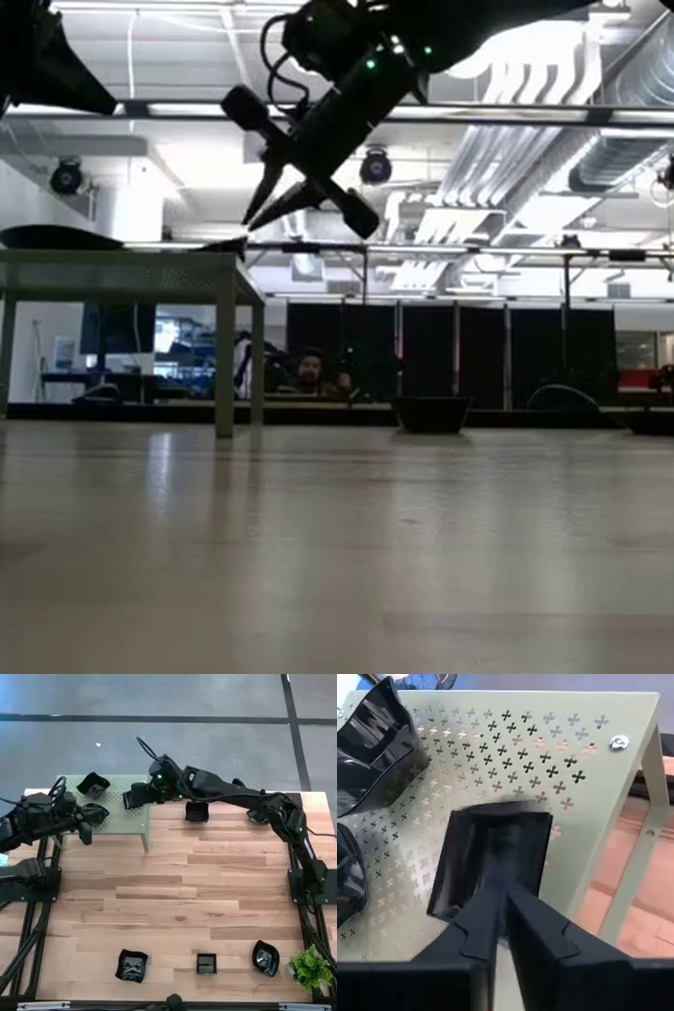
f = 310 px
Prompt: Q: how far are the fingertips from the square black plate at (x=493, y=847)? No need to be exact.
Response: 46 mm

